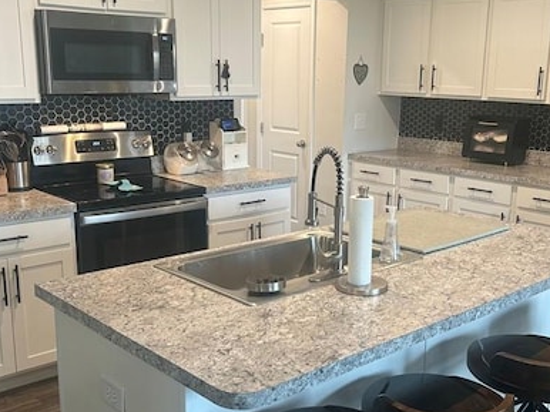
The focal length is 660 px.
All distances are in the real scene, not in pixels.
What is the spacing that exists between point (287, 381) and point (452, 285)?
2.73ft

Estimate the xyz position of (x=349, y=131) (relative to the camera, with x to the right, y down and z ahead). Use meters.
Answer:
(0.60, -0.59, 5.30)

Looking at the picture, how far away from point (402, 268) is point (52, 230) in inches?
71.3

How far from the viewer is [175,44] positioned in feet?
12.7

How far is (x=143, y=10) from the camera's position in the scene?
372 cm

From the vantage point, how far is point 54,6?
134 inches

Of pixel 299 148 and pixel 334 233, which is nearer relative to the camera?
pixel 334 233

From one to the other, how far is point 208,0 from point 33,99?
47.1 inches

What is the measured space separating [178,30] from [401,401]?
8.85 feet

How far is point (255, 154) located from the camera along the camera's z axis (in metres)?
6.12

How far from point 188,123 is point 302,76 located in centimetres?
150

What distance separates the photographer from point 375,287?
6.59ft

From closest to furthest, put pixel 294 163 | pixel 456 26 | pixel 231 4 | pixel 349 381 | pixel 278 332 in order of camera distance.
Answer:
pixel 278 332
pixel 349 381
pixel 231 4
pixel 456 26
pixel 294 163

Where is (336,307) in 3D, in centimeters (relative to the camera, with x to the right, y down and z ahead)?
(18, 29, 187)

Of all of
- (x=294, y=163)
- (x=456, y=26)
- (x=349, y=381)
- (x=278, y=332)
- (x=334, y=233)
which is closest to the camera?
(x=278, y=332)

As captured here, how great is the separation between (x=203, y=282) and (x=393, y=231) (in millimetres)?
688

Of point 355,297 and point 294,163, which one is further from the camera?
point 294,163

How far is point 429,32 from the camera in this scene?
16.4ft

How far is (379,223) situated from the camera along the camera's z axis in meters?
2.85

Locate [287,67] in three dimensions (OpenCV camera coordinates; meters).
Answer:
(0.11, -1.18, 5.69)

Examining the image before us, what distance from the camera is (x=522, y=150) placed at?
186 inches

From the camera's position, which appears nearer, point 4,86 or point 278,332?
point 278,332

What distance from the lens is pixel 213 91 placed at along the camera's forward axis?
13.4 feet
